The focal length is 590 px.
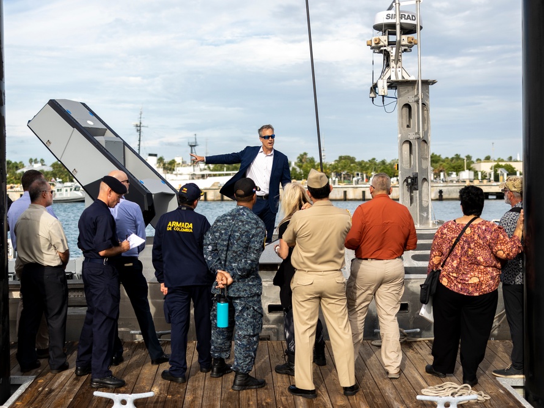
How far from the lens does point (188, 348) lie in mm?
5678

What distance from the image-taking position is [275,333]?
6.45 meters

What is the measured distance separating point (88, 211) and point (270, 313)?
8.79 ft

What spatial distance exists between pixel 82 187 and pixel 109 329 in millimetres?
3377

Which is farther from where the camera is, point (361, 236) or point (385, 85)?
point (385, 85)

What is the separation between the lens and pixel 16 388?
4780 millimetres

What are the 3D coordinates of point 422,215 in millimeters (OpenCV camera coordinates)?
(3371, 247, 13167)

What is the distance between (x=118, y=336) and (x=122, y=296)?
714 millimetres

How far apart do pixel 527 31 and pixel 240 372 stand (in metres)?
3.27

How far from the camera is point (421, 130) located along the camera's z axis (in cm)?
1314

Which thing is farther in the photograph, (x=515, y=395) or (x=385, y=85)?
(x=385, y=85)

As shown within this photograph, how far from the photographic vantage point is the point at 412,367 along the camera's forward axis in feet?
16.8

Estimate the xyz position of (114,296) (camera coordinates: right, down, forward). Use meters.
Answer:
(-1.27, 0.75, 4.70)

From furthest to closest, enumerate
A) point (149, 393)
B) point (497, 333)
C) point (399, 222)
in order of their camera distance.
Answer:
point (497, 333) → point (399, 222) → point (149, 393)

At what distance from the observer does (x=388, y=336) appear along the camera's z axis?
4879 millimetres

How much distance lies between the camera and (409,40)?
14072mm

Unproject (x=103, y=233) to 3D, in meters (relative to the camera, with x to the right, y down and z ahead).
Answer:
(-1.31, 0.23, 4.54)

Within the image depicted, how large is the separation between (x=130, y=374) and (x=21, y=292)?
120 centimetres

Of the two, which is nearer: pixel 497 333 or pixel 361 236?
pixel 361 236

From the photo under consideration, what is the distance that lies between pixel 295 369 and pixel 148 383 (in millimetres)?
1214

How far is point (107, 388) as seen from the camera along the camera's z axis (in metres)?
4.58

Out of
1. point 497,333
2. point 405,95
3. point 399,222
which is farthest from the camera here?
point 405,95

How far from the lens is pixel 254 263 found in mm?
4475
